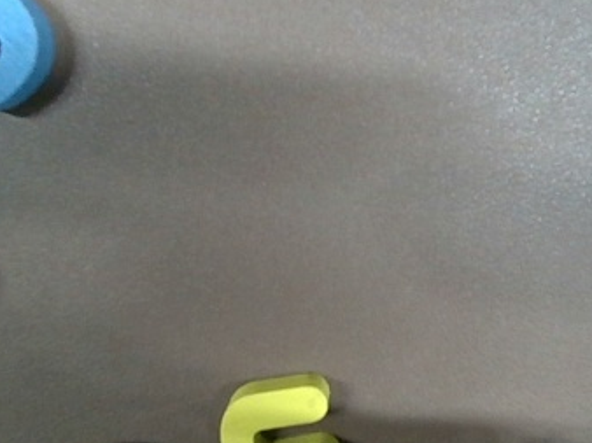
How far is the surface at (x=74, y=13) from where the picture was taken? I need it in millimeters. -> 141 mm
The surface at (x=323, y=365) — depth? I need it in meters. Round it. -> 0.15 m
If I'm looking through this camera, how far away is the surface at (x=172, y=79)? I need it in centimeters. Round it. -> 14 cm
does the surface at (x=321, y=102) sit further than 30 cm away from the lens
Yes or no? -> no
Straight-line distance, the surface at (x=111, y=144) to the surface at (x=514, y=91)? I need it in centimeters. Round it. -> 8 cm
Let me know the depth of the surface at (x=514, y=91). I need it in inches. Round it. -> 5 in
